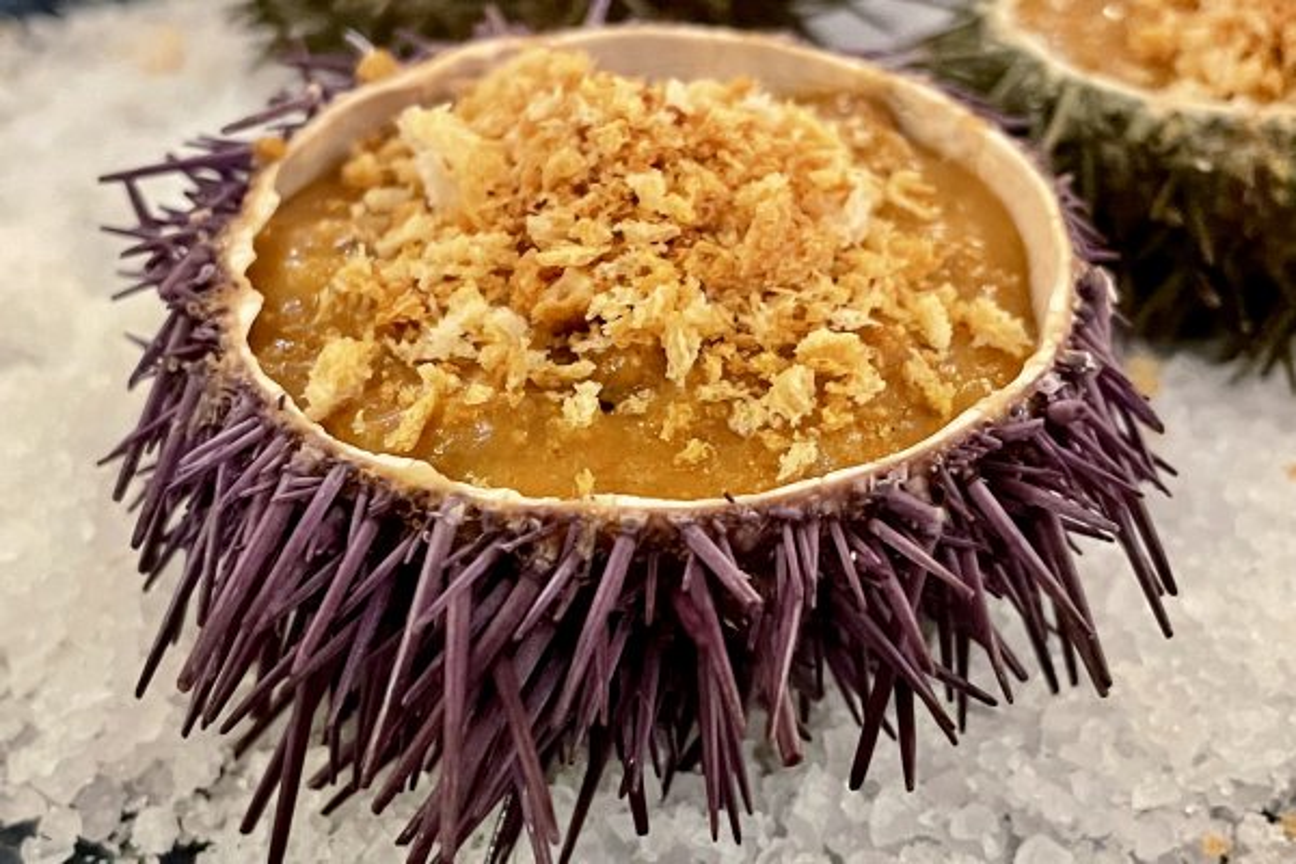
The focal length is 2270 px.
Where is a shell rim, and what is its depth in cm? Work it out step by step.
Location: (629, 504)
Edge pixels: (221, 309), (1076, 297)
Span in pixels = √((1076 - 221)² + (309 - 297)²) = 855 px
Physical span ≈ 5.5 cm
Depth = focal length × physical span / span in pixels = 2270 × 5.5 / 855 = 14.6 cm
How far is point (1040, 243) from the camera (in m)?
0.16
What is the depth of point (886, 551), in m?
0.14
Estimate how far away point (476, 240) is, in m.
0.16
